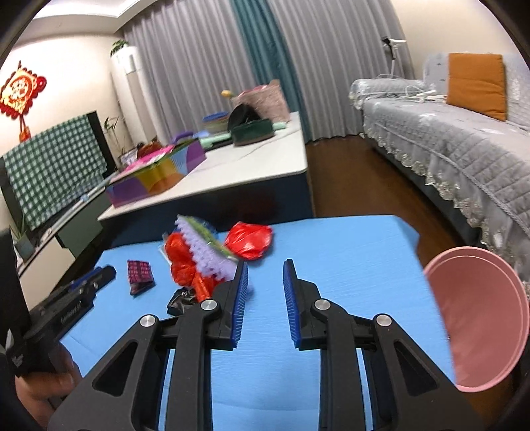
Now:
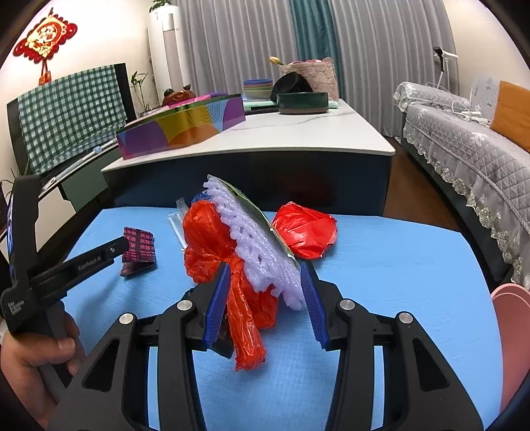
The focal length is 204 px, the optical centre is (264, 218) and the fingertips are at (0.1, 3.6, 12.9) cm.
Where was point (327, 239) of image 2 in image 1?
[263, 243]
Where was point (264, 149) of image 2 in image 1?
[213, 188]
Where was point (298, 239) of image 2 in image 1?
[242, 247]
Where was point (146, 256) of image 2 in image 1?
[146, 278]
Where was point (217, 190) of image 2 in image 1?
[183, 224]
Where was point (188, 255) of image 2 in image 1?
[173, 269]
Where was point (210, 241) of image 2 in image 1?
[183, 257]
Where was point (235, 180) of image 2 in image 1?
[200, 212]
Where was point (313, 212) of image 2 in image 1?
[255, 226]
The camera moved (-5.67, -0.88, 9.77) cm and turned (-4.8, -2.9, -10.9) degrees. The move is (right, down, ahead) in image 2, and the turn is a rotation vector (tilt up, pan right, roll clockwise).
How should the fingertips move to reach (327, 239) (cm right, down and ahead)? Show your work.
Match in image 1: (263, 243)
Lens distortion: small
Corrected for the turn = (263, 243) rotated by (4.8, 2.9, 10.9) degrees = (270, 226)
Shift in x = 270 - 327 = -57 px
Pixels from centre = 270 - 264 = 6 px
Depth = (focal length × move right - pixels from centre × move ahead) / shift = (204 × (-5.67) - 6 × 9.77) / (-57) = (-1156.68 - 58.62) / (-57) = -1215.3 / (-57) = 21.3 cm
Right of the camera ≈ 6.8 cm
Down from the camera ≈ 2.3 cm
From the fingertips = (right, down, depth) - fingertips = (6.8, 2.3, 21.3) - (0.1, 3.6, 12.9) = (6.7, -1.3, 8.4) cm
Would closing now pinch that exact spot? no
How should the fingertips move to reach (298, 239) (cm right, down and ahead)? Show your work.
Match in image 1: (242, 247)
Lens distortion: small
Corrected for the turn = (242, 247) rotated by (4.8, 2.9, 10.9) degrees = (249, 226)
Shift in x = 249 - 298 = -49 px
Pixels from centre = 249 - 264 = -15 px
Depth = (focal length × move right - pixels from centre × move ahead) / shift = (204 × (-5.67) - (-15) × 9.77) / (-49) = (-1156.68 - (-146.55)) / (-49) = -1010.13 / (-49) = 20.6 cm
Right of the camera = (x - centre x) × depth / focal length = (298 - 264) × 20.6 / 204 = 3.4 cm
Down from the camera = (y - centre y) × depth / focal length = (239 - 218) × 20.6 / 204 = 2.1 cm
From the fingertips = (right, down, depth) - fingertips = (3.4, 2.1, 20.6) - (0.1, 3.6, 12.9) = (3.3, -1.5, 7.7) cm
Would closing now pinch that exact spot? no
